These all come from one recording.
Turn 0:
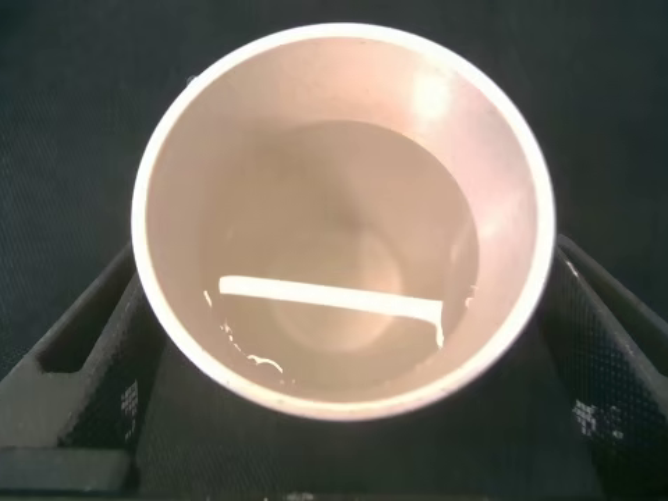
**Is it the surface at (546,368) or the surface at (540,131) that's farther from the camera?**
the surface at (540,131)

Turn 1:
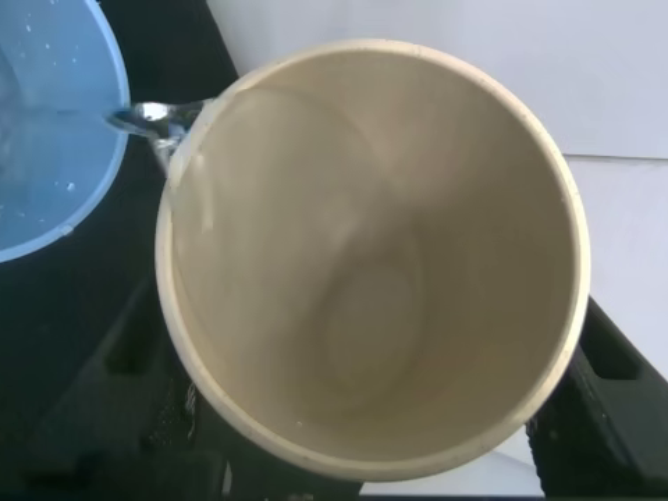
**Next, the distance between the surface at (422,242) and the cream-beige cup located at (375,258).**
1.3 centimeters

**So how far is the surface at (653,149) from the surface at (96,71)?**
26.5 centimeters

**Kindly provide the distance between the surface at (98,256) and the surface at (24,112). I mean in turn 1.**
9.5 centimeters

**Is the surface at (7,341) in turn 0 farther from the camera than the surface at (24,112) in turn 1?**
yes

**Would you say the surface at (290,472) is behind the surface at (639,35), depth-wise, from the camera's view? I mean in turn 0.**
no

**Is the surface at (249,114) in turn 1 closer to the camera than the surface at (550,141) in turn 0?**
yes

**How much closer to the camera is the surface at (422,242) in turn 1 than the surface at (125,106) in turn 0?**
8.6 centimeters

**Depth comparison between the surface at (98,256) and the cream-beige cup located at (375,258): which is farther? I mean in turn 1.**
the surface at (98,256)

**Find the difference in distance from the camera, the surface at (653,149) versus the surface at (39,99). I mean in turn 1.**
10.2 centimeters

